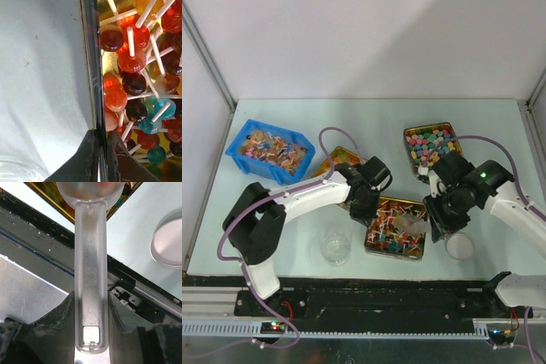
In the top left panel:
Tell me the distance from the camera to the candies seen at column 170, row 62. No need to be exact.
Estimated at 6 in.
Please compare the point at column 138, row 105 and the point at column 73, row 174 and say which is nearer to the camera.
The closer one is the point at column 73, row 174.
Depth estimate for the point at column 84, row 117, please. No need to be exact.
About 8 in.
Figure out the depth difference between the point at column 20, row 27 and the closer point at column 77, row 162
No need to be exact.
Depth difference is 2 in.
How far is the point at column 110, row 165 from the candies seen at column 170, row 62? No need to be exact.
Straight line: 4 in.
Let me know the depth of the point at column 99, row 134. No need to be exact.
Its depth is about 5 in.
Camera distance of the point at column 110, row 165? No need to be exact.
I'd estimate 4 in.
How far is the point at column 73, row 174 located from the point at column 20, row 27? No need to be exact.
4 in or so.
